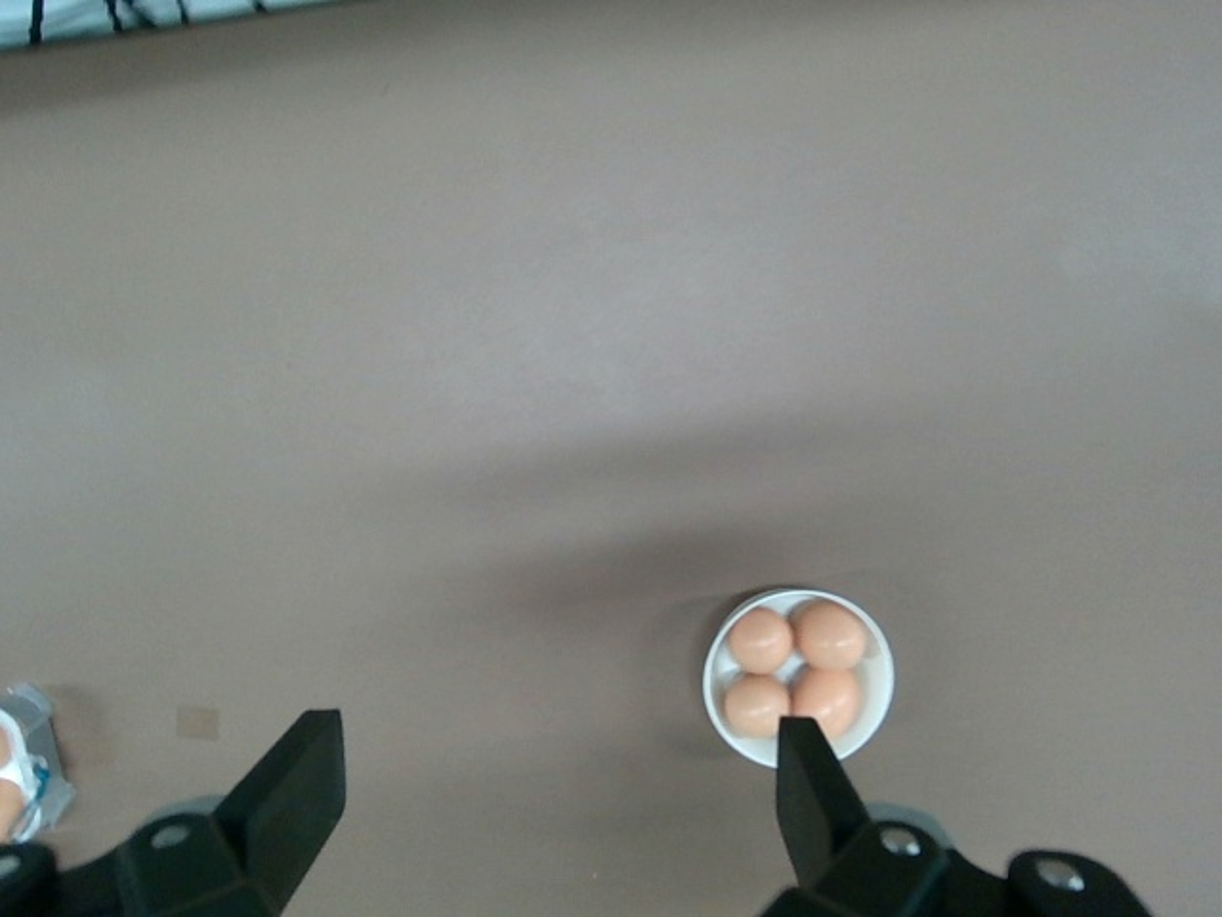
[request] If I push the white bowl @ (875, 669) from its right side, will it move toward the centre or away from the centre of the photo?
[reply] Toward the centre
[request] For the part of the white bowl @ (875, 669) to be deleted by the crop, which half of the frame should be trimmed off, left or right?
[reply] Right
